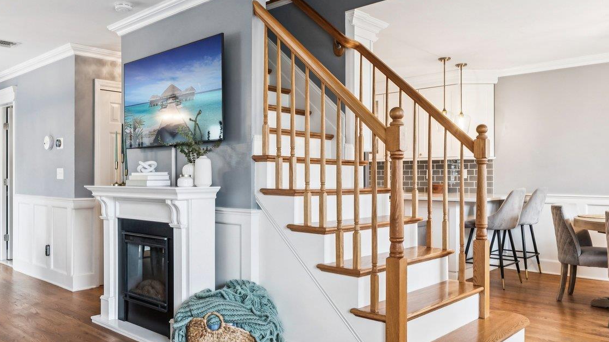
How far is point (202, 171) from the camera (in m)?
3.24
